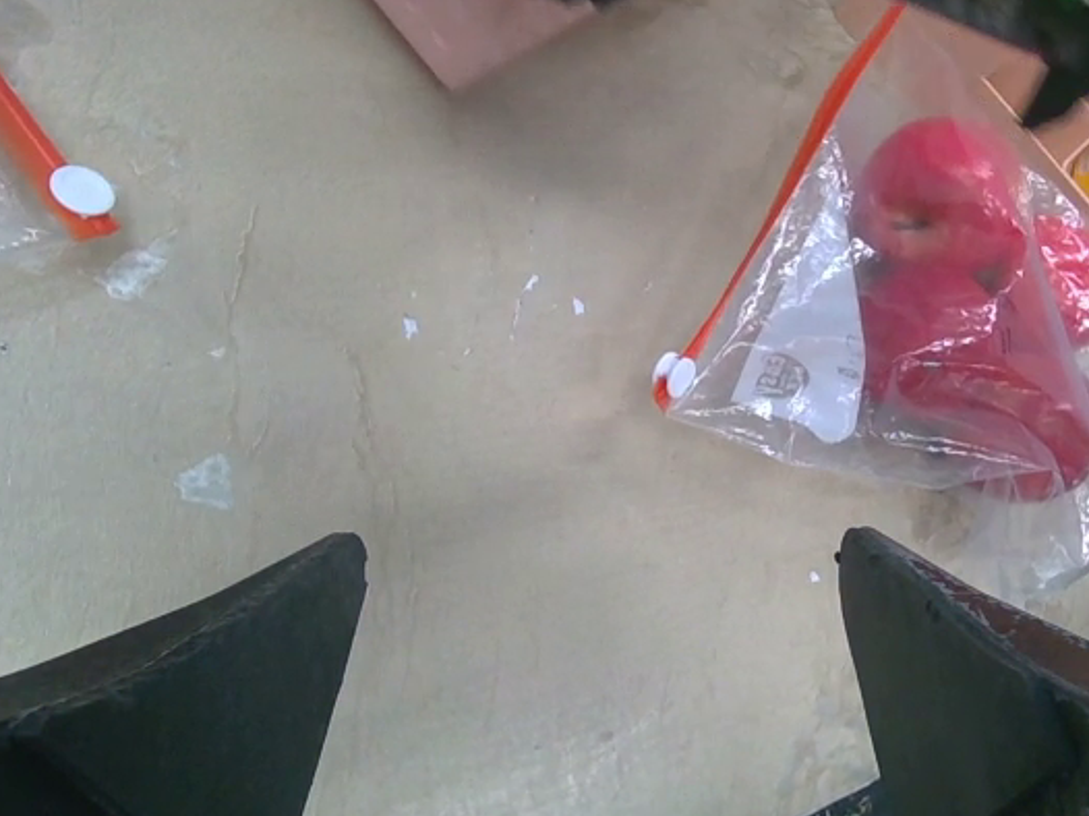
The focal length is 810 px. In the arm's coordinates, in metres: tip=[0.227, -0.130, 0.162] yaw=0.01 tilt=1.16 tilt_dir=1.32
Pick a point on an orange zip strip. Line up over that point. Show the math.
Orange zip strip: at (870, 46)
Where the gripper would land: (388, 581)
Offset right in the picture ≈ 0.183 m
Offset up in the picture ≈ 0.243 m
Picture right, in the arm's axes = (cos(yaw), sin(yaw)) = (cos(0.01), sin(0.01)) = (1.000, 0.010)
Picture up, in the arm's axes = (-sin(yaw), cos(yaw)) = (-0.010, 1.000)
Move = offset right · picture right + offset up · picture up = 0.183 · (1.000, 0.010) + 0.243 · (-0.010, 1.000) = (0.181, 0.245) m
Goal = tip + move = (0.227, -0.130) + (0.181, 0.245) = (0.408, 0.115) m
Distance to move = √(0.181² + 0.245²) = 0.305 m
Lined up already (within 0.02 m)? 0.305 ≥ 0.02, so no
